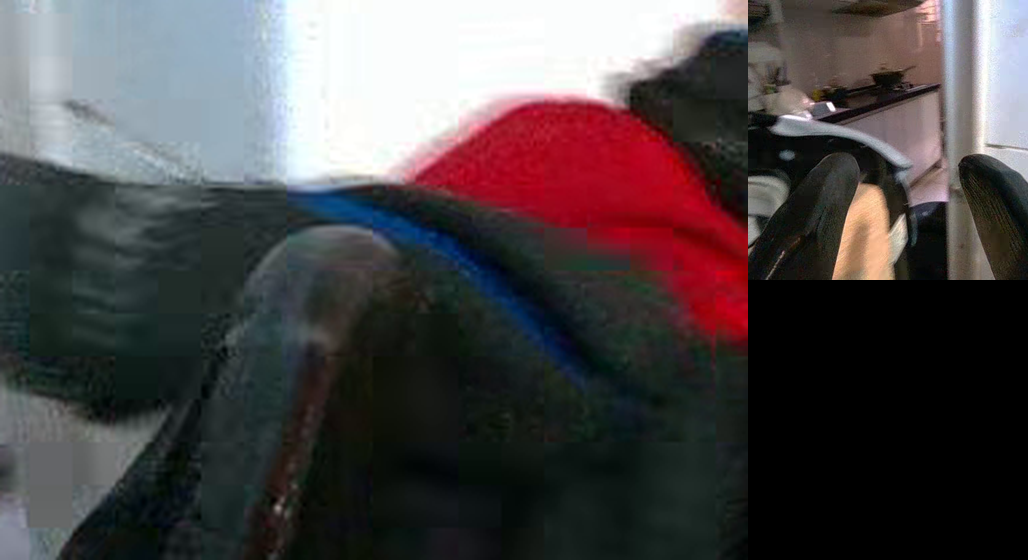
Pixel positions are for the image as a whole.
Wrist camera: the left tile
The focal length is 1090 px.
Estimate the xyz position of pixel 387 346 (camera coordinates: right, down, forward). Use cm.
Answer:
(0.1, 0.5, 8.9)

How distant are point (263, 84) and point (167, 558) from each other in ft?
0.771

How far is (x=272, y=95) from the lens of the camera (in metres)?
0.289

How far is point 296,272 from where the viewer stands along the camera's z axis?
0.088 m

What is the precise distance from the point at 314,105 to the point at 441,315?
0.644 feet

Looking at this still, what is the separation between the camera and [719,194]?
182 millimetres

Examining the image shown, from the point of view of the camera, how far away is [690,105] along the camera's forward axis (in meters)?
0.190

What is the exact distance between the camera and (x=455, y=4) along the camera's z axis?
1.026ft

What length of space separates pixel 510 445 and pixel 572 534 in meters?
0.010

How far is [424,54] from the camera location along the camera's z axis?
1.027 feet

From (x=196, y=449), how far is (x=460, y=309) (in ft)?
0.147

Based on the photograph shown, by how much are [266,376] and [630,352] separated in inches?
1.77

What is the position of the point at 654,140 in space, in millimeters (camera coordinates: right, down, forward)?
(49, -25, 184)

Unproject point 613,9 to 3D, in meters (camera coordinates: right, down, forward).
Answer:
(0.081, -0.093, 0.359)

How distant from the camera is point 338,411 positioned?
0.245ft

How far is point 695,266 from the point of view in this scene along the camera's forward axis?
15.8 cm

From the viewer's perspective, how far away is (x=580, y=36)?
1.159ft
